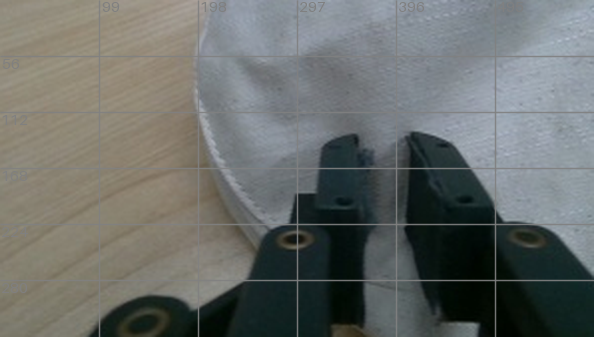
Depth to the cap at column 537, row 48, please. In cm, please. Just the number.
9.5

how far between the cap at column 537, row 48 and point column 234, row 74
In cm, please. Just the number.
7.4

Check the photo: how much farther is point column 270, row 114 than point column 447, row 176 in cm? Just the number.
2.8

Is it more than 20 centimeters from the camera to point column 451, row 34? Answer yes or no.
no

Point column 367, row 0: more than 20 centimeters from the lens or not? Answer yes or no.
no

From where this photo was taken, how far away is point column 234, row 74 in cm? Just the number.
11.2

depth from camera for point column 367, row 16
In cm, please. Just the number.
10.8

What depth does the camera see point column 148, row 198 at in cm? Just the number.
13.6

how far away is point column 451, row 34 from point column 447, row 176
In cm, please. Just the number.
4.9

